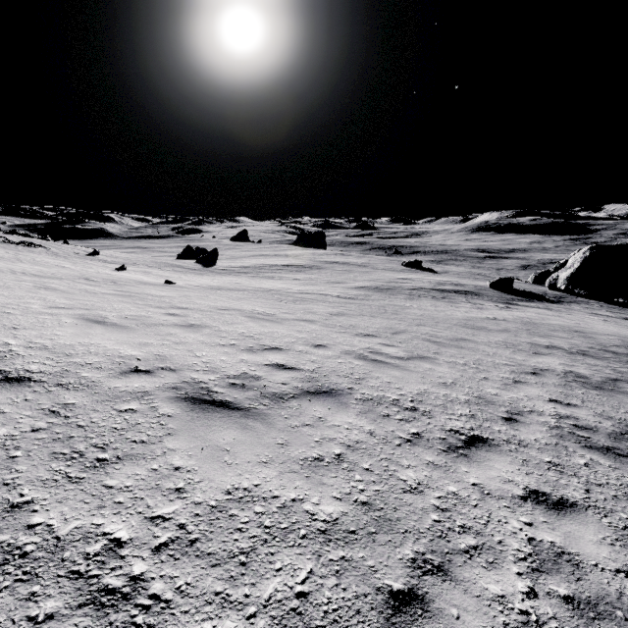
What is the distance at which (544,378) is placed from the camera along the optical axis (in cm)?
817

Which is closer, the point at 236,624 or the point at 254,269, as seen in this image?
the point at 236,624

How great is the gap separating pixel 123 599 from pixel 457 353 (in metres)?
9.33

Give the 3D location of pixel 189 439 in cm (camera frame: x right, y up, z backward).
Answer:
(-129, -130, -326)

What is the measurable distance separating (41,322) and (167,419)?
4177mm

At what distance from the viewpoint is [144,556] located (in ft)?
6.64

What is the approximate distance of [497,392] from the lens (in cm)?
652

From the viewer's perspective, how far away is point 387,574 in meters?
2.23

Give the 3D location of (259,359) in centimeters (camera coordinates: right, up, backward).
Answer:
(-105, -88, -607)

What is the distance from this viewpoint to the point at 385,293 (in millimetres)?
22891

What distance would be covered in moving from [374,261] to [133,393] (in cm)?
5096

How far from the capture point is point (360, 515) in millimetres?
2715

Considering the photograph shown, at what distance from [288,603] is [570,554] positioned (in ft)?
8.34

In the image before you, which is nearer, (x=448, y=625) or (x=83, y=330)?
(x=448, y=625)

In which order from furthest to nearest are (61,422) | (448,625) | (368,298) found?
(368,298) > (61,422) > (448,625)

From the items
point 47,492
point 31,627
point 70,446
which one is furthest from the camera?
point 70,446

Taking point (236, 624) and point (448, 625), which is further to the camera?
point (448, 625)

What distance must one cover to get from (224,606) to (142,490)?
1133mm

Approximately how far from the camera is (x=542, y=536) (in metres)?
2.88

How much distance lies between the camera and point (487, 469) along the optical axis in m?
3.75

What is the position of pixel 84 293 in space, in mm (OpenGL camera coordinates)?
(-6784, 596, -9297)

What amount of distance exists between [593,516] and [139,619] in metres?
4.18

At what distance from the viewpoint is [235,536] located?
229cm
